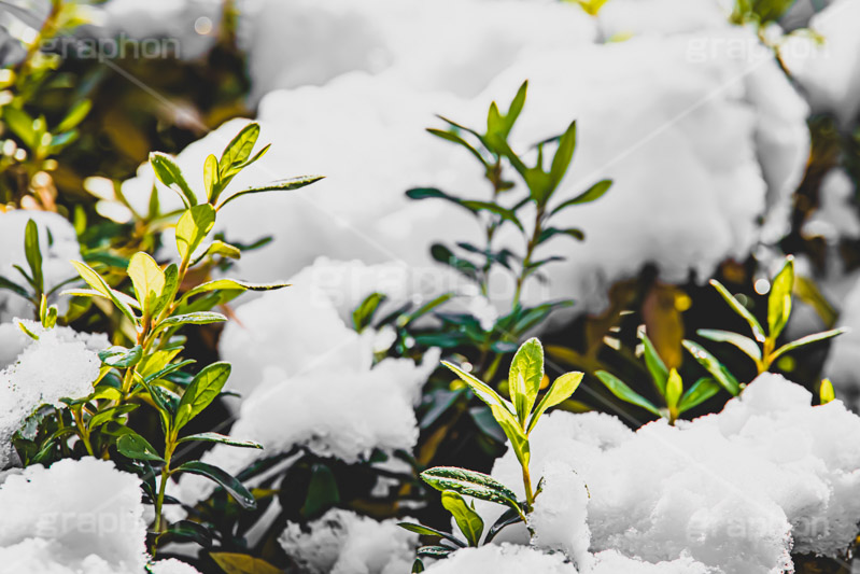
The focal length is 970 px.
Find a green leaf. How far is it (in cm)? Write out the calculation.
Pixel: (275, 187)
Opposite edges: (217, 207), (323, 176)
Size in the image = √((323 - 217)² + (207 - 176)²) = 110 px
Actual size ≈ 3.0 cm
Distance from the camera = focal length · actual size / size in the image = 970 · 3.0 / 110 = 26.5 cm
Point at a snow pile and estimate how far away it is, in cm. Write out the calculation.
Pixel: (634, 131)
Opposite edges: (123, 191), (806, 142)
Size in the image = √((806 - 123)² + (191 - 142)²) = 685 px
Actual size ≈ 29.9 cm
Distance from the camera = focal length · actual size / size in the image = 970 · 29.9 / 685 = 42.3 cm
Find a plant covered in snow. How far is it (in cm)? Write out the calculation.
Pixel: (517, 434)
Opposite edges: (420, 570), (543, 348)
Size in the image = √((543 - 420)² + (570 - 348)²) = 254 px
Actual size ≈ 6.7 cm
Distance from the camera = focal length · actual size / size in the image = 970 · 6.7 / 254 = 25.6 cm
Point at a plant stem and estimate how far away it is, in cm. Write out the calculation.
Pixel: (529, 254)
Opposite edges: (513, 307), (543, 207)
Size in the image = √((543 - 513)² + (307 - 207)²) = 104 px
Actual size ≈ 3.8 cm
Distance from the camera = focal length · actual size / size in the image = 970 · 3.8 / 104 = 35.4 cm
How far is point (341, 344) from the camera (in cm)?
34.9
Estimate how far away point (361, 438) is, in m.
0.315
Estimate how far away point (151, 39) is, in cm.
54.6
